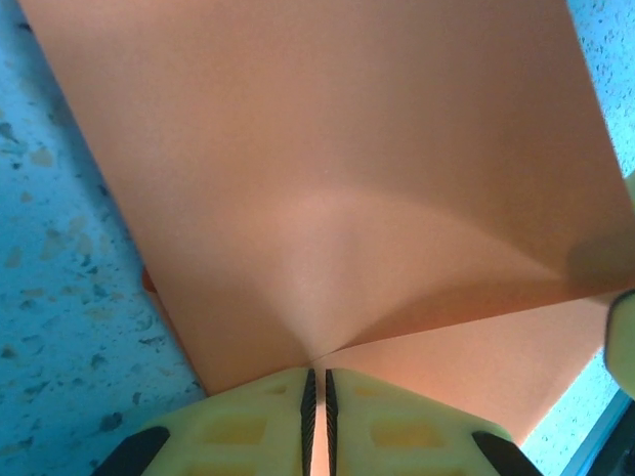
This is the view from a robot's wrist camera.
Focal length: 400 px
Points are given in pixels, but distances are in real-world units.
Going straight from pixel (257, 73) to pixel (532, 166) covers 8.2 centimeters.
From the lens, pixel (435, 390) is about 11.0 centimeters away.
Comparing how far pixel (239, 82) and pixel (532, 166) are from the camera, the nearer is pixel (239, 82).
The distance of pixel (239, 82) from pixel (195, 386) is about 5.8 centimeters.
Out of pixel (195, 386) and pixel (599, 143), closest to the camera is pixel (195, 386).
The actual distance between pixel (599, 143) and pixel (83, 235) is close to 13.4 centimeters.
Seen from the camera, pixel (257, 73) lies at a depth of 7.4 centimeters.
